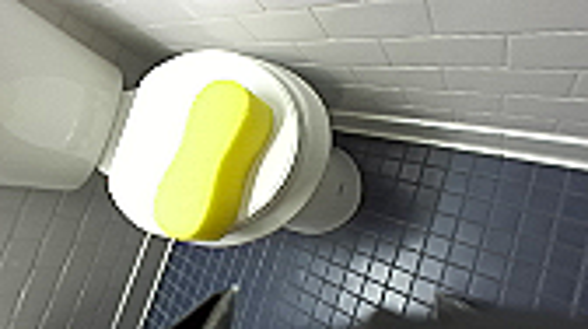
To line the bright yellow sponge at 211,159 up vertically with the tank at 54,113 in the picture, must the bright yellow sponge at 211,159 slide to the left?
[a] yes [b] no
a
After turning the image 90 degrees counterclockwise, is the tank at 54,113 above or below the closed white lid at 152,120?
[a] above [b] below
b
In a depth visualization where nearer surfaces are drawn brighter, which would appear darker, the bright yellow sponge at 211,159 or the closed white lid at 152,120?
[a] the bright yellow sponge [b] the closed white lid
b
Under the convention that brightness falls off with distance from the lens in a depth image, which object shows up more dimly, the tank at 54,113 or the bright yellow sponge at 211,159?
[a] the bright yellow sponge [b] the tank
b
